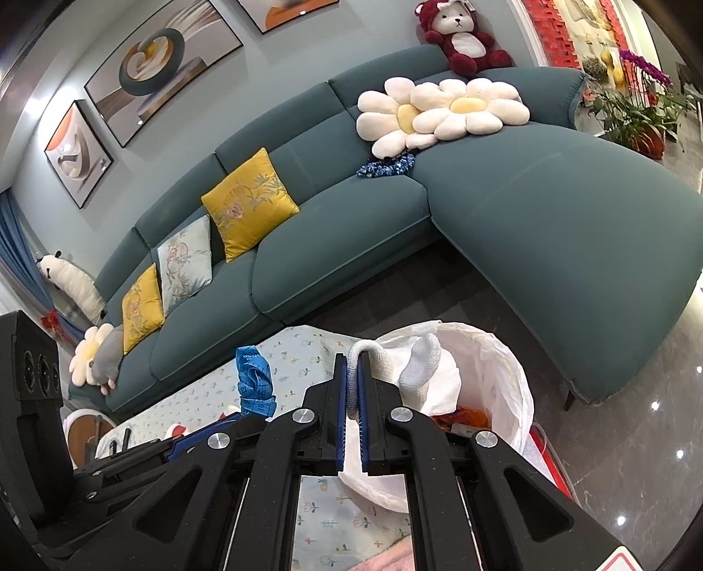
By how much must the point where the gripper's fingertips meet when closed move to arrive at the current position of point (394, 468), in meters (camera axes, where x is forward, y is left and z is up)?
(-0.061, -0.011, -0.015)

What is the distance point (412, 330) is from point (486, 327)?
0.58 meters

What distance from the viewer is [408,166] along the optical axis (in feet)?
3.15

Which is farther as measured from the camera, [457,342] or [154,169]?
[154,169]

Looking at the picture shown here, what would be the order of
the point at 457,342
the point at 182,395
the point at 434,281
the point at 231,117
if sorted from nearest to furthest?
the point at 457,342 → the point at 182,395 → the point at 434,281 → the point at 231,117

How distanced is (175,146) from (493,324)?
1826 millimetres

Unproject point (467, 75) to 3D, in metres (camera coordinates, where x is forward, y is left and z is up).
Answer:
(1.038, -0.631, 1.212)

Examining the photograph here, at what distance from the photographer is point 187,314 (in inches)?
41.95

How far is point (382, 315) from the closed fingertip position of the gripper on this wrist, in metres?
0.97

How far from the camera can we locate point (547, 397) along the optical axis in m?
0.57

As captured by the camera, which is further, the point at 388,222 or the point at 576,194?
the point at 388,222

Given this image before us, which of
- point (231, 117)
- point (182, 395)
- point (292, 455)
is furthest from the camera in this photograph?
point (231, 117)

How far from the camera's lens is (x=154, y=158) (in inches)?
45.71

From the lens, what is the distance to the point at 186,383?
104.8 cm

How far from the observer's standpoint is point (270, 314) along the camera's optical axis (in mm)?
949

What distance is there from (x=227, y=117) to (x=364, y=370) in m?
1.63

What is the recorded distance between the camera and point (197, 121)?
3.694ft

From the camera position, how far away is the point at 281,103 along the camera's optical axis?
1160 millimetres

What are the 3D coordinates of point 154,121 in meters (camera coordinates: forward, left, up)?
(1.039, 1.182, 1.034)

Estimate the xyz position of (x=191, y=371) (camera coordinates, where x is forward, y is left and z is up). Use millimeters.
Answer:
(1014, 711, -334)

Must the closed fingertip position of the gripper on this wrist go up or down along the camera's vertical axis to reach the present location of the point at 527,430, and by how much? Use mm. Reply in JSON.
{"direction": "down", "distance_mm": 104}

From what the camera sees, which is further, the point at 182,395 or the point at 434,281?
the point at 434,281

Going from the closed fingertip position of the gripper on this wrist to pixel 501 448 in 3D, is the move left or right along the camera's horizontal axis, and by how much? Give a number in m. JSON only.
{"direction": "right", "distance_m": 0.042}

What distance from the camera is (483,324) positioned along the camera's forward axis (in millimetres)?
843

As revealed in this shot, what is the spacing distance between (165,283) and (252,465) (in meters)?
1.47

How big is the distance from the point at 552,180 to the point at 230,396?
0.90m

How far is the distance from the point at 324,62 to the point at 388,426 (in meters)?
1.69
